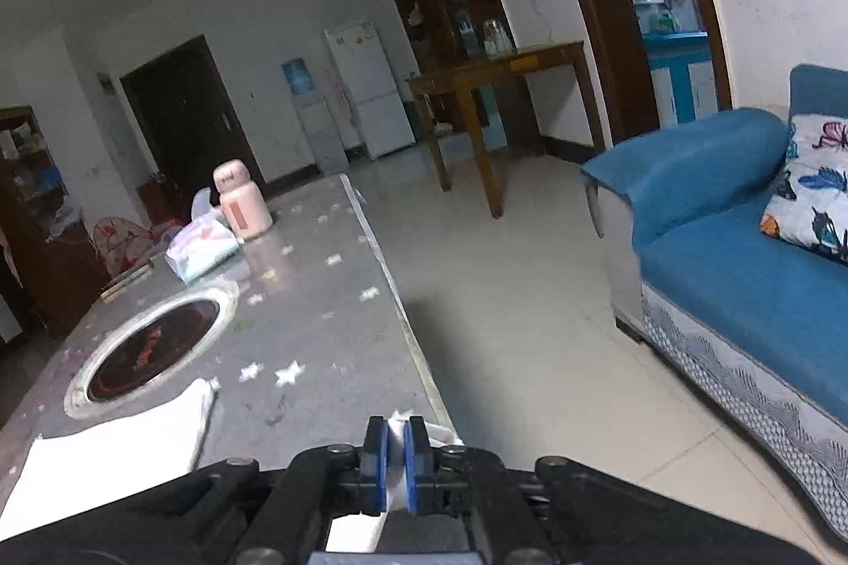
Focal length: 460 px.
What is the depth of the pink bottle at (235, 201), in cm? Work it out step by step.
Physical size ≈ 8.1 cm
Edge pixels: (221, 209), (259, 190)
Size in pixels = √((259 − 221)² + (209 − 190)²) = 42 px
Depth = focal length × physical size / size in pixels = 460 × 8.1 / 42 = 88.7 cm
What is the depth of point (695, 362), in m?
0.822
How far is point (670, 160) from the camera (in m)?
0.864
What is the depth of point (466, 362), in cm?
139.4
